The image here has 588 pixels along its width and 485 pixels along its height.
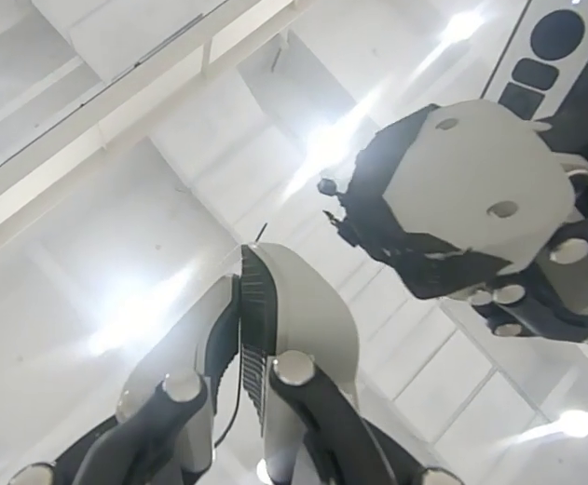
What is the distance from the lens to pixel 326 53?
12.482 feet

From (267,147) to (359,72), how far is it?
45.57 inches

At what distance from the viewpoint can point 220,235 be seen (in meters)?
3.350

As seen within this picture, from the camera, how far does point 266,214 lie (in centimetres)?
326.3

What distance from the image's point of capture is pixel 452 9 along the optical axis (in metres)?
4.221

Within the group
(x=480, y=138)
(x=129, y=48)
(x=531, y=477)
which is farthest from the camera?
(x=531, y=477)

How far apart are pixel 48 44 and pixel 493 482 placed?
15.690 ft

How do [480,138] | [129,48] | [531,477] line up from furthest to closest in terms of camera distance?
1. [531,477]
2. [129,48]
3. [480,138]

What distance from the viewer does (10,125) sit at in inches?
107.77

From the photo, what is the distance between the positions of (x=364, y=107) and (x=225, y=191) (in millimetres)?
1541

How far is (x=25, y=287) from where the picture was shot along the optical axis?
2789mm

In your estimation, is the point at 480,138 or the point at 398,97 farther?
the point at 398,97

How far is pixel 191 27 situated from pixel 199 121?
2.126 feet

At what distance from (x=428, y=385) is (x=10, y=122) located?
12.051 ft

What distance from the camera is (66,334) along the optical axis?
109.93 inches

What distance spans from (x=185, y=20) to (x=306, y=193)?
5.037 ft

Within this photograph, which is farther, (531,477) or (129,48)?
(531,477)

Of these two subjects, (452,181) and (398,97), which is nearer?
(452,181)

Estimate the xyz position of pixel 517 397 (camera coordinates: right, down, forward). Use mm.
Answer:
(1800, 1299, 3629)

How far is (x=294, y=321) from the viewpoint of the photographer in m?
0.108

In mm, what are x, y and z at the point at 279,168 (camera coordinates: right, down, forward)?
(-152, -587, 3408)

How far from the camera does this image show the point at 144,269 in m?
3.088

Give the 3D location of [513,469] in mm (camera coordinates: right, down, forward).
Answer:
(1710, 1823, 3468)
